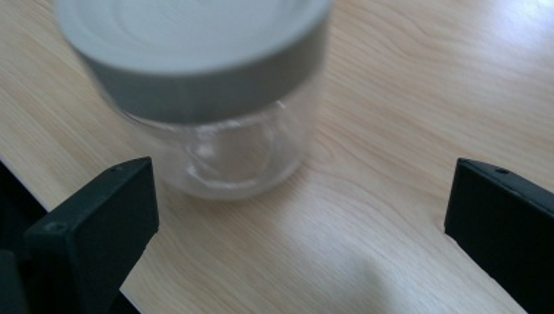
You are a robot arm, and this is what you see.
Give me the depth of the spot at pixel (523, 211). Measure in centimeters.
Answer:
6.8
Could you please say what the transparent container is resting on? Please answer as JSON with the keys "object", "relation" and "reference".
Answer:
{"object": "transparent container", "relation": "on", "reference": "light wood-grain surface"}
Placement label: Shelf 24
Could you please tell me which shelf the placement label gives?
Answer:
Shelf 24
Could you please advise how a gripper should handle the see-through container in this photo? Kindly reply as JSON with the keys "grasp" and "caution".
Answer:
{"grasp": "Close the jaws gently around opposite sides, keeping the container upright", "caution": "Use light, even force, as the clear walls may be slippery or breakable"}
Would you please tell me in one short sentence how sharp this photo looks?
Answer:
The photo is rather soft, with the container looking blurry.
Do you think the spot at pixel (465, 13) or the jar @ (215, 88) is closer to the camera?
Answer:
jar @ (215, 88)
